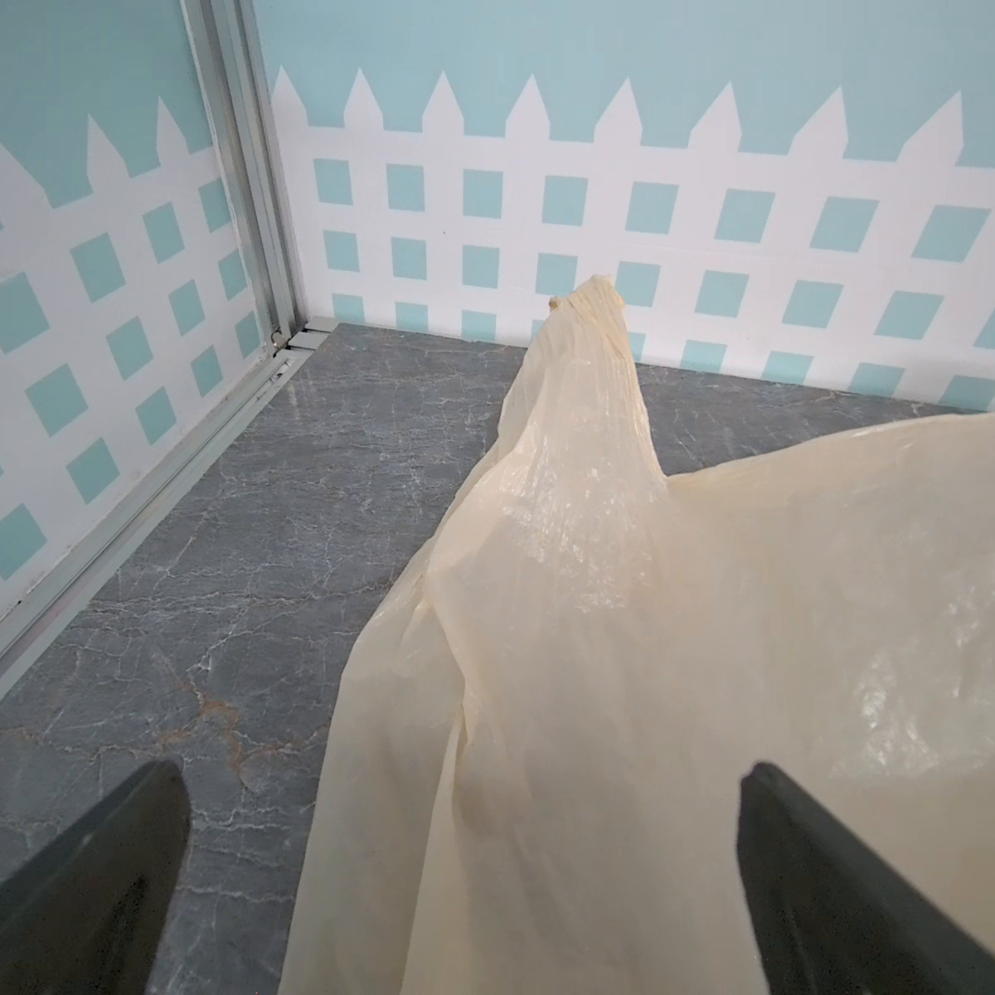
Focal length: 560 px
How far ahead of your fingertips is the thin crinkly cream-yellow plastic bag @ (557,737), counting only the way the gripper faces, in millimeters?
The remaining forward travel before the fingers are even with the thin crinkly cream-yellow plastic bag @ (557,737) is 83 millimeters.
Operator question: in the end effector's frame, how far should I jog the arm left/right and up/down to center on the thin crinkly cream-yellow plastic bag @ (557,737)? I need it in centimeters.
The in-plane displacement from the gripper axis to the thin crinkly cream-yellow plastic bag @ (557,737) amounts to 4.0 centimeters to the right and 8.4 centimeters down.
